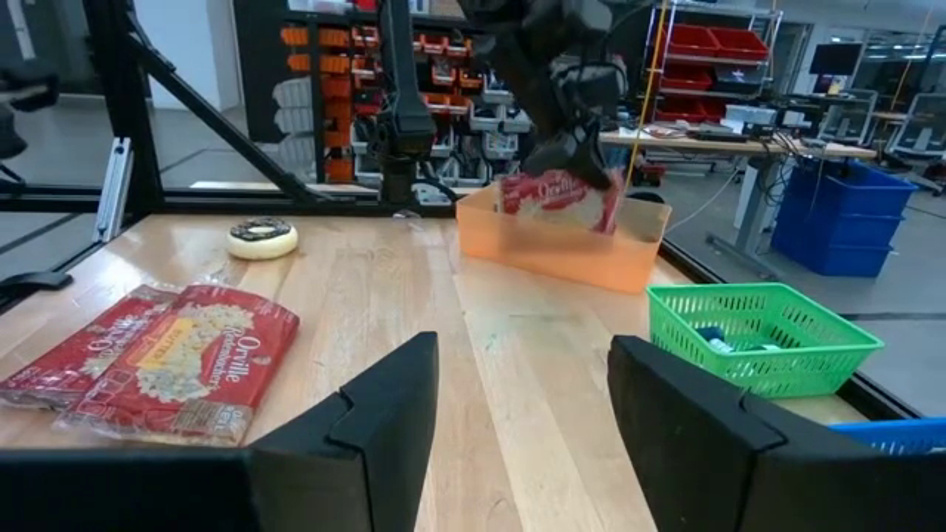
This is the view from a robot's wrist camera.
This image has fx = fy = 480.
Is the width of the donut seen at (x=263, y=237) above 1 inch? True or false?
true
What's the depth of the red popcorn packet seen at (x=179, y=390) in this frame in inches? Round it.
13 inches
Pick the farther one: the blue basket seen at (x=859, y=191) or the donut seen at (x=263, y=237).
the blue basket
